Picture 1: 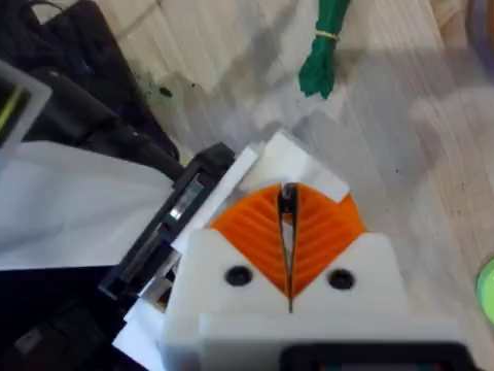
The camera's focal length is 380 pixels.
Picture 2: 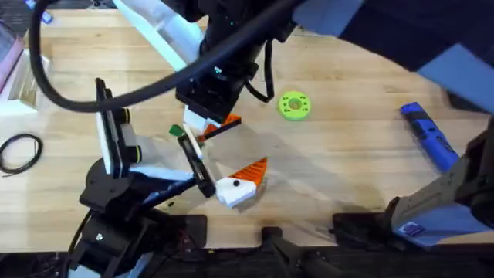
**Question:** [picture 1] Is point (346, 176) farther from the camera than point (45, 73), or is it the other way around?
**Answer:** Point (346, 176)

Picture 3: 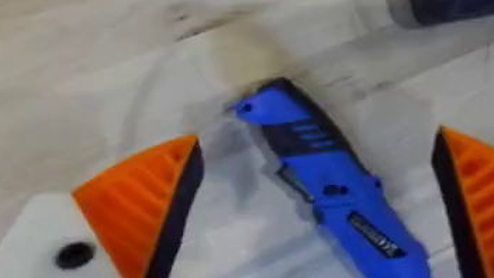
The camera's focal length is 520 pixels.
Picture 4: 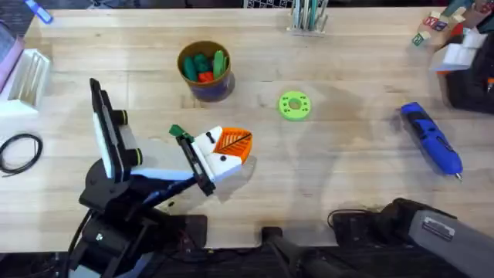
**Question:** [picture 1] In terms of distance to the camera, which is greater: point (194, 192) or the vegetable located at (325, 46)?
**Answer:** The vegetable located at (325, 46)

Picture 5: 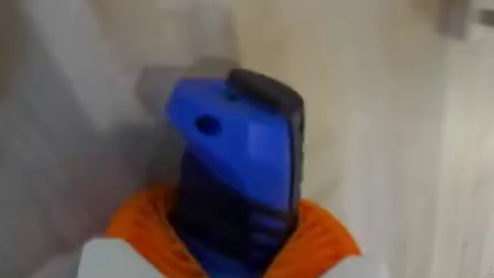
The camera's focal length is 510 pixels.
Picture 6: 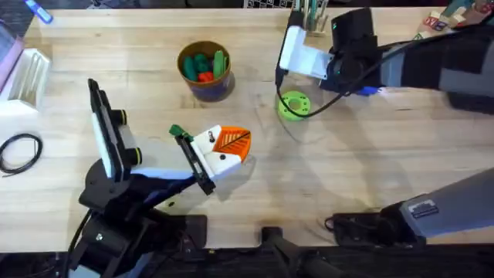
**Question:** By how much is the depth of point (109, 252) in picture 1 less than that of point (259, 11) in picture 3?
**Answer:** 186mm

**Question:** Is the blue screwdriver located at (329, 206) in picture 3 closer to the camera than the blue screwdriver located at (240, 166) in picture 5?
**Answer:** No

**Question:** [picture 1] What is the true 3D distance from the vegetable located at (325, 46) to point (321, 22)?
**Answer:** Around 21mm

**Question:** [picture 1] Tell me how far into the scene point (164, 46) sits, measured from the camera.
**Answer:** Around 385mm

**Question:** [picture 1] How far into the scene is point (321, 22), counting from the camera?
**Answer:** Around 318mm

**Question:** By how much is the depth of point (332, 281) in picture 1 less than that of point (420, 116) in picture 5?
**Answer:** 194mm

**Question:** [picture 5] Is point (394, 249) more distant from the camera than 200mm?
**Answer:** Yes

